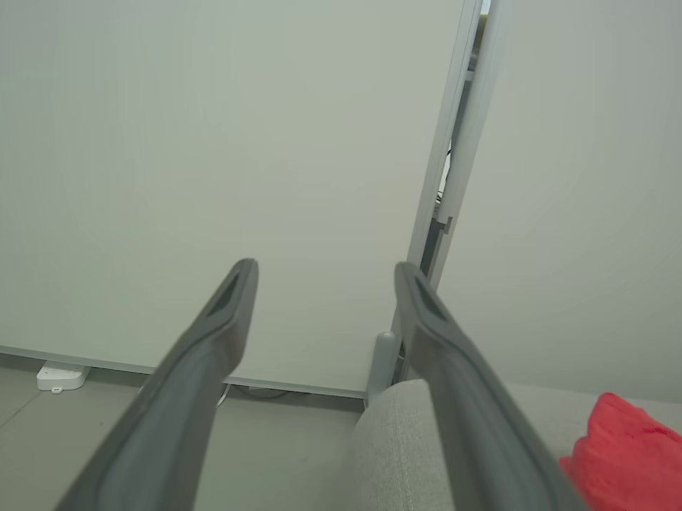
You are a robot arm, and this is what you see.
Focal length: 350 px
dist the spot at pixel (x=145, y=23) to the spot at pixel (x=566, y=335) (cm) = 99.1
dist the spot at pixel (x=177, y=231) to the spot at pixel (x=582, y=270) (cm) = 79.8
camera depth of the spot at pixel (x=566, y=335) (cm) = 74.9
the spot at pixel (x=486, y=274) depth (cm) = 69.7
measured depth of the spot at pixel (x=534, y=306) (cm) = 72.3
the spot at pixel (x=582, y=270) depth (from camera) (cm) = 69.5
